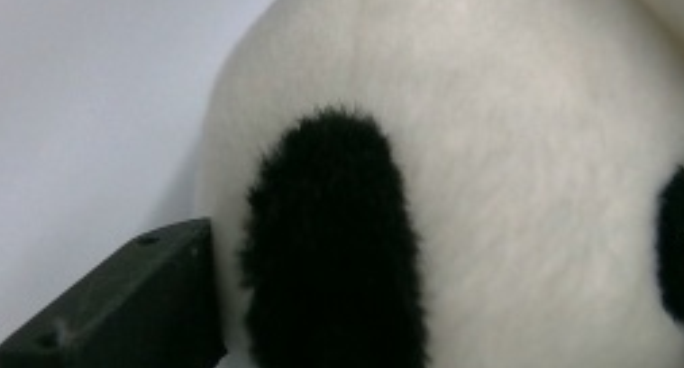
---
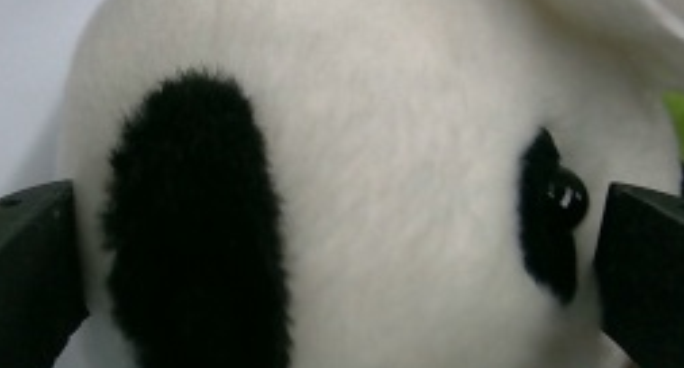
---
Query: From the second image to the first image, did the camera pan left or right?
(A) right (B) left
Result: B
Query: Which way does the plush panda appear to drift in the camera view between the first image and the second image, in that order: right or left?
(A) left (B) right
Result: A
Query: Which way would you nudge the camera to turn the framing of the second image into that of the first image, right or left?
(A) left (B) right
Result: A
